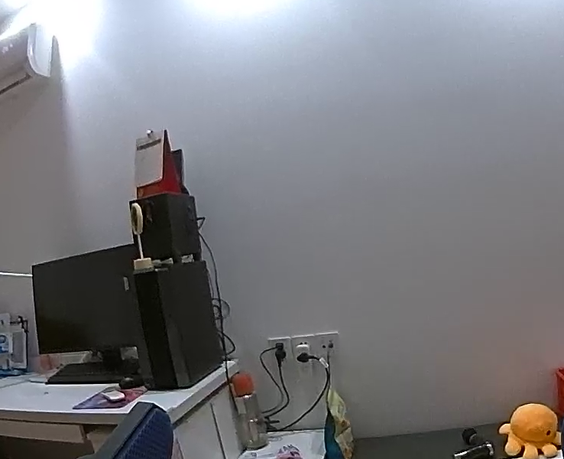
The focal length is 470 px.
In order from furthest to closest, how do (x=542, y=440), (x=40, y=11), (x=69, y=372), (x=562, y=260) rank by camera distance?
1. (x=40, y=11)
2. (x=69, y=372)
3. (x=562, y=260)
4. (x=542, y=440)

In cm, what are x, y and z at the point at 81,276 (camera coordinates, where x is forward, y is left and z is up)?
(164.6, 75.6, -15.9)

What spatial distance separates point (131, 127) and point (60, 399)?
1.044 m

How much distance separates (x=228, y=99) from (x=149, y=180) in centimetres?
44.3

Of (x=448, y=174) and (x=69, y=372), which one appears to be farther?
(x=69, y=372)

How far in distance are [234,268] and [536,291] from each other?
3.420ft

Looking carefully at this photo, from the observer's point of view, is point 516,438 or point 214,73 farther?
point 214,73

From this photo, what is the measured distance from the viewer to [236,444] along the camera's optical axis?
56.70 inches

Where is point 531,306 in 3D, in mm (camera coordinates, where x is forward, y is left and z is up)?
(1385, -818, -248)

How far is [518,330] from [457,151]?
0.632 metres

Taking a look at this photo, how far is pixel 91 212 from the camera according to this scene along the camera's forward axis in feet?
6.031

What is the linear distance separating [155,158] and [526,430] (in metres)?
1.393

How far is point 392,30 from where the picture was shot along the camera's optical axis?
1.535m

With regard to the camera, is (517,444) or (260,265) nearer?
(517,444)

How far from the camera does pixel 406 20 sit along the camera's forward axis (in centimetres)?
152.2

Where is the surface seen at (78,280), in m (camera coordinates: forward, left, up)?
(1.650, 0.772, -0.174)

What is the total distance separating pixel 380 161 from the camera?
1.530m

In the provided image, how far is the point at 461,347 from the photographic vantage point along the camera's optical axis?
1443mm

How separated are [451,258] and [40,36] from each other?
201.7 centimetres

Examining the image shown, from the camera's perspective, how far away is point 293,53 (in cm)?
162.5

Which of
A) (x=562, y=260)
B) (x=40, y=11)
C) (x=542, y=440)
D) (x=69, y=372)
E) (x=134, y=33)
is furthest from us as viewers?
(x=40, y=11)

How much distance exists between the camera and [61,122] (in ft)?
6.258

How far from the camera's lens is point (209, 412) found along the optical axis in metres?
1.338
